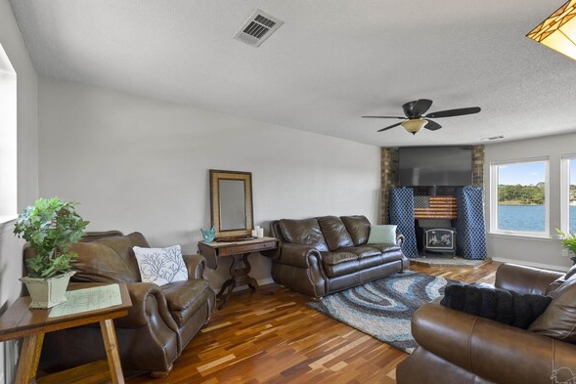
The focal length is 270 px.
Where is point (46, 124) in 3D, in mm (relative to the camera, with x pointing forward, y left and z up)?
(2596, 2286, 640)

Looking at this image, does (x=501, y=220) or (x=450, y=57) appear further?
(x=501, y=220)

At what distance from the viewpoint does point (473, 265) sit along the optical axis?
4922mm

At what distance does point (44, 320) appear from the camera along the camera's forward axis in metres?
1.29

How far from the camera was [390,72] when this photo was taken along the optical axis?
2387 millimetres

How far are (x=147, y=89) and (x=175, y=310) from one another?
2.24 meters

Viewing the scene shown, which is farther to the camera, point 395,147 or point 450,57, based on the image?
point 395,147

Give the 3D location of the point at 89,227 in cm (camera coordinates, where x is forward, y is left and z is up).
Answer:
(278, 201, -36)

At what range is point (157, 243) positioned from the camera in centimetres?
316

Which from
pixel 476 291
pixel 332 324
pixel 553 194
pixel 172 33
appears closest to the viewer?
pixel 476 291

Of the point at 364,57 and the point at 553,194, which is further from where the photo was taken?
the point at 553,194

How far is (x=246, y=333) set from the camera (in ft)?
8.29

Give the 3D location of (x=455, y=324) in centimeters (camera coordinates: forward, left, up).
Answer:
(131, -82, -65)

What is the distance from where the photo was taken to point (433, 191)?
18.8 feet

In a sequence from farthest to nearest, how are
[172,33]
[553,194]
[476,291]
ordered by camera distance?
1. [553,194]
2. [172,33]
3. [476,291]

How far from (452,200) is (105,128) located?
613 centimetres

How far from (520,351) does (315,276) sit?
230 cm

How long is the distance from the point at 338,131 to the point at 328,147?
17.6 inches

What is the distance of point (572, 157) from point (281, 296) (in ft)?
17.7

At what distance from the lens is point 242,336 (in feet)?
8.11

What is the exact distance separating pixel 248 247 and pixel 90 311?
6.32 ft

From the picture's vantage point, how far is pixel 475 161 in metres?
5.60

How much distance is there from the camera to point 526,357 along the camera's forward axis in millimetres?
1087
